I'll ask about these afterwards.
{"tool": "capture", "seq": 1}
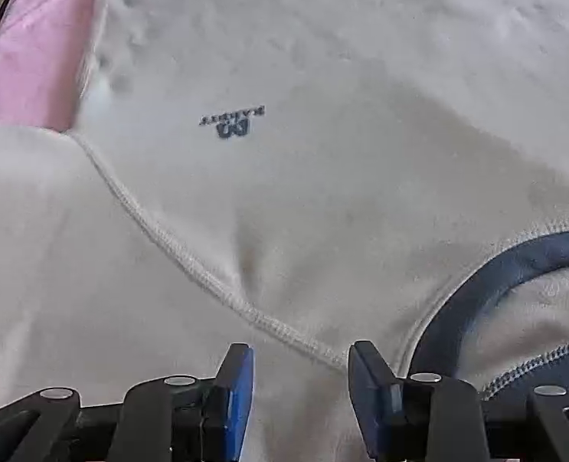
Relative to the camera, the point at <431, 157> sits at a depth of 24.7 cm.
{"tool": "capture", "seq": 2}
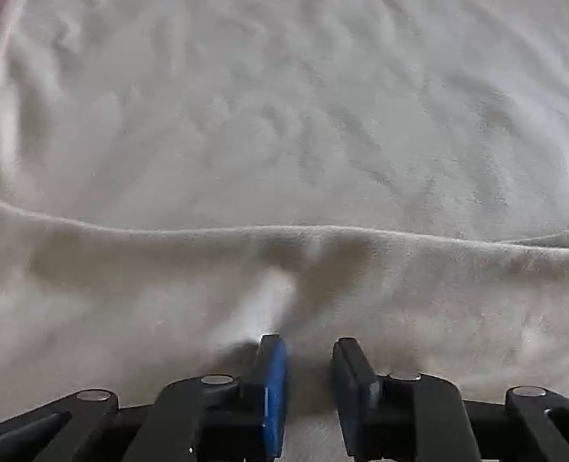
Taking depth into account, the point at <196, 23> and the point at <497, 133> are 15.4 cm apart.
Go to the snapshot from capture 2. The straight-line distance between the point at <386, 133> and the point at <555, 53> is 15.4 cm.
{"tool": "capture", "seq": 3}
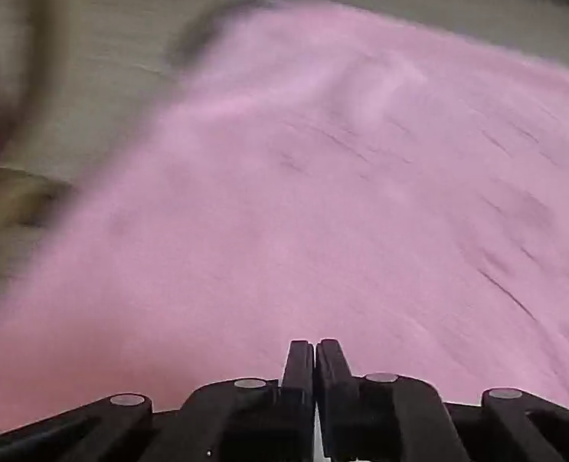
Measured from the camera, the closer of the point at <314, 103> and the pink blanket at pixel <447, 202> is the pink blanket at pixel <447, 202>.
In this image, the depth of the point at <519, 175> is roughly 29.0 cm.
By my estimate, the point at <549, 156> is 30.9 cm from the camera.
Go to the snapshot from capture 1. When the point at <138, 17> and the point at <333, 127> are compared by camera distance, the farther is the point at <138, 17>.
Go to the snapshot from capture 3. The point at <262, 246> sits 23.3 cm from the camera.
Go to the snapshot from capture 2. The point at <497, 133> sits 24.6 cm from the camera.
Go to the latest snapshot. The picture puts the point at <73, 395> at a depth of 17.3 cm.
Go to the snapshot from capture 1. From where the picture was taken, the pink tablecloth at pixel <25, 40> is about 42.4 cm away.
